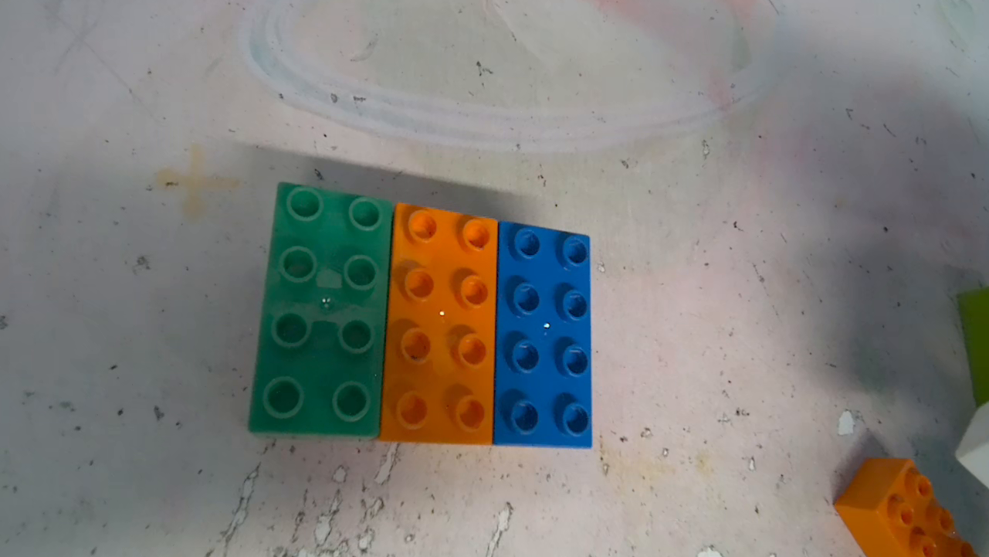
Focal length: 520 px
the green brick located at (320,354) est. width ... 0.032m
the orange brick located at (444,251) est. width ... 0.031m
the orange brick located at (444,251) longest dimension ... 0.063m
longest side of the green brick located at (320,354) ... 0.063m
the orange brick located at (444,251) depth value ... 0.154m
